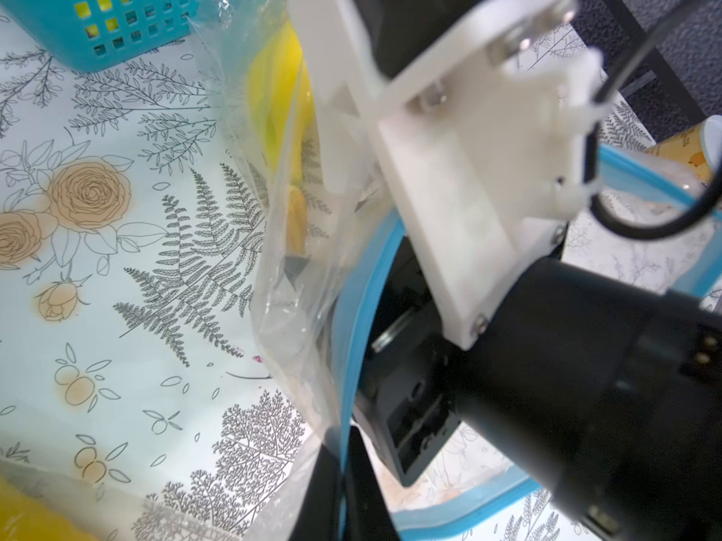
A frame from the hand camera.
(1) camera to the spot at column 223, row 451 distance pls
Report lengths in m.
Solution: 0.158
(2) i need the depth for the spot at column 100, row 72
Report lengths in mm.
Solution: 174
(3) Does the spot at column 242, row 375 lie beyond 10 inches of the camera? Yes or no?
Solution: No.
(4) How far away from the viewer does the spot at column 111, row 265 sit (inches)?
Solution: 6.1
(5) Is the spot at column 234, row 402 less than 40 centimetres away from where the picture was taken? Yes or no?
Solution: Yes.
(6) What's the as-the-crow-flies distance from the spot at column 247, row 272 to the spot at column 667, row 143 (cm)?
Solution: 39.0
